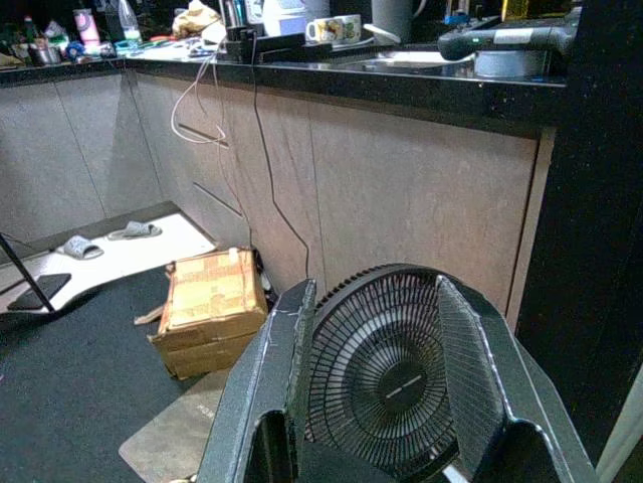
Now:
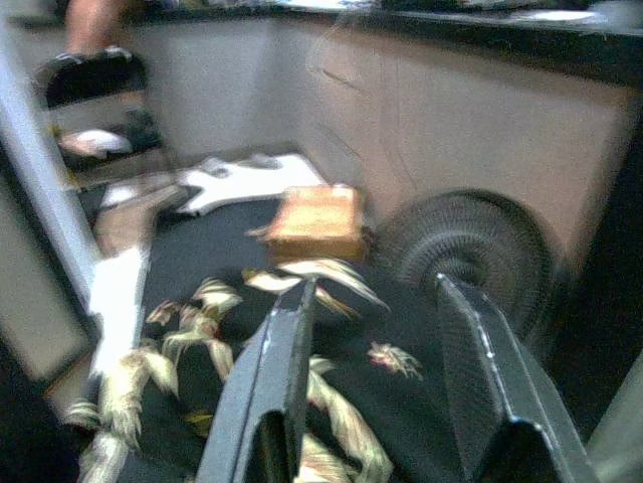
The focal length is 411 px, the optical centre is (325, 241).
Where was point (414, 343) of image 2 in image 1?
out of view
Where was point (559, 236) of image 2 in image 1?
[486, 297]
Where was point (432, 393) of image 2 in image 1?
out of view
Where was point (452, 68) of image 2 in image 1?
[334, 122]
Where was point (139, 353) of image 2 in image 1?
out of view
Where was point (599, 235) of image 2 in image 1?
[538, 306]
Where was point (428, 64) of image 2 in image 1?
[307, 118]
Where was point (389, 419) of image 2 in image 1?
out of view
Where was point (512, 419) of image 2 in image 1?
on the gripper
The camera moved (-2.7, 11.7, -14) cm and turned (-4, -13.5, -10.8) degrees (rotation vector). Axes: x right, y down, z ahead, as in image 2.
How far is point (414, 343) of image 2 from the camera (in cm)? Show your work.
In image 1: out of view, so can't triangulate
Depth ≈ 40.3 cm
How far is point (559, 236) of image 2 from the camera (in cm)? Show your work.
In image 1: (486, 297)
Lens distortion: small
Without the rotation = (486, 297) rotated by (4, 13.5, 10.8) degrees = (595, 316)
Shift in y = 316 − 236 = 80 px
Pixels from centre = 316 − 241 = 75 px
Depth = (focal length × move down − pixels from centre × move ahead) ÷ shift = (411 × 11.7 − 75 × (-14)) ÷ 80 = (4808.7 − (-1050)) ÷ 80 = 5858.7 ÷ 80 = 73.2 cm
